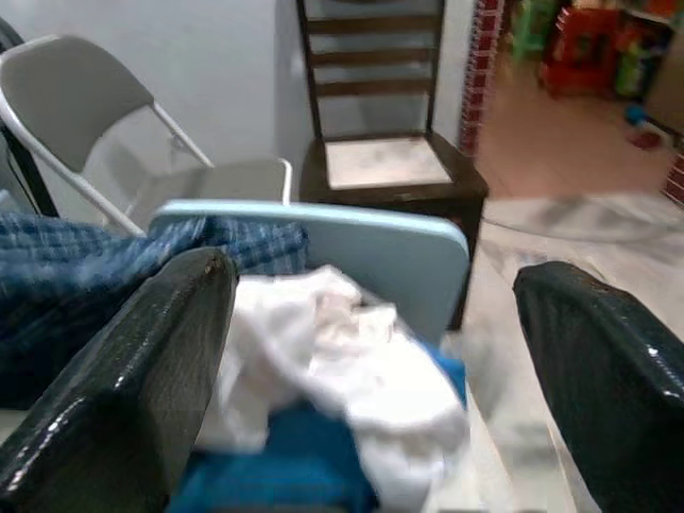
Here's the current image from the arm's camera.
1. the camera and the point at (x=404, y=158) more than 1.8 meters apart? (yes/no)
no
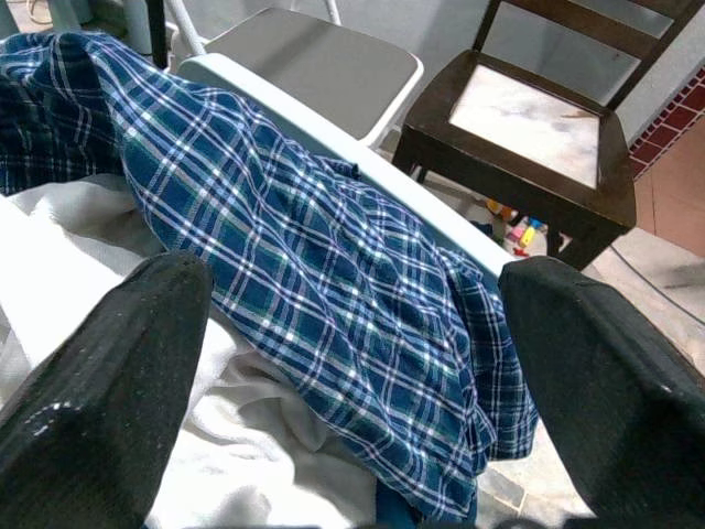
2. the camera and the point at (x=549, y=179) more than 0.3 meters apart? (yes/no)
yes
